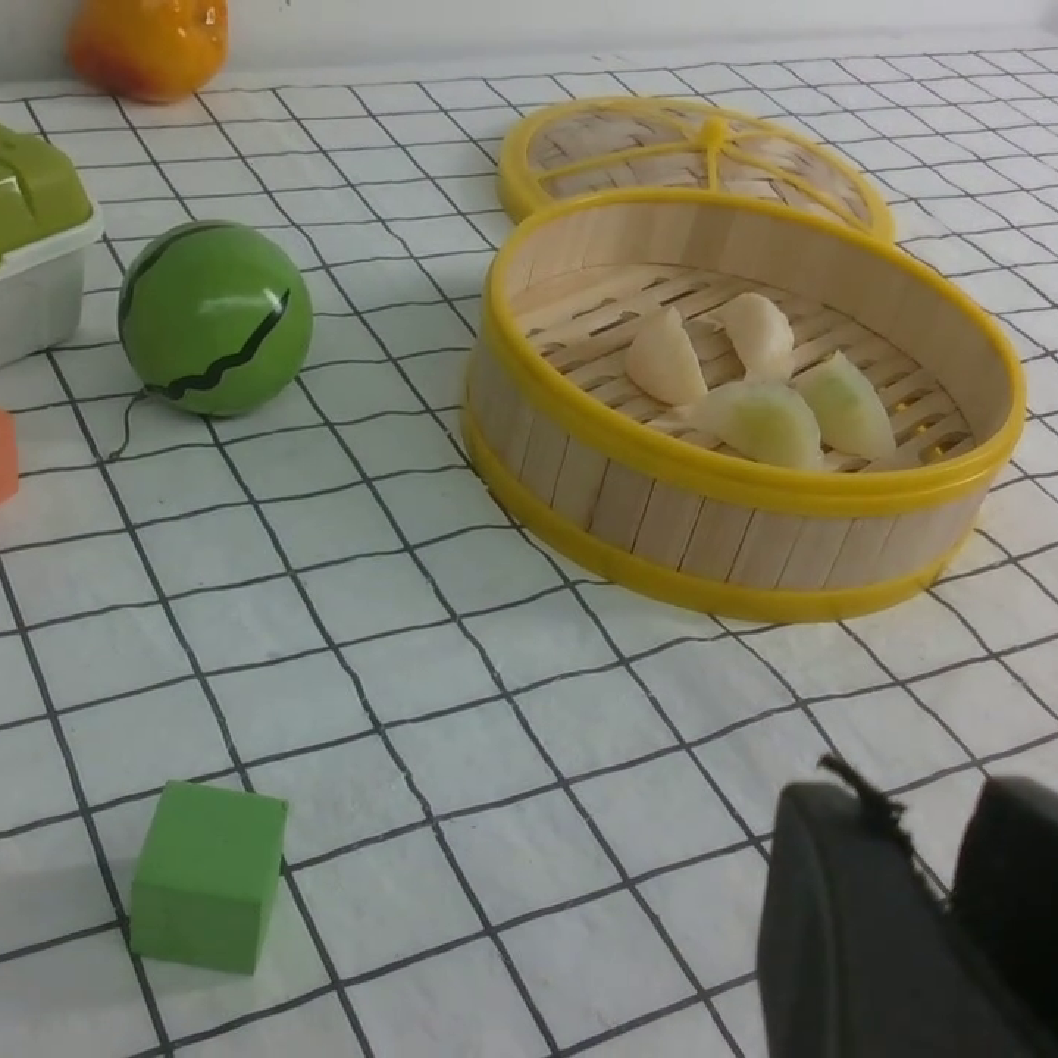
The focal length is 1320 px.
Is the green cube or is the pale green dumpling near x=754, y=413 the farther one from the camera? Answer: The pale green dumpling.
Can the hand, opened 6 centimetres, get around the green cube? (yes/no) Answer: Yes.
Length of the straight line joining the pale green dumpling near x=754, y=413 and the green cube near x=212, y=842? Answer: ~27.2 centimetres.
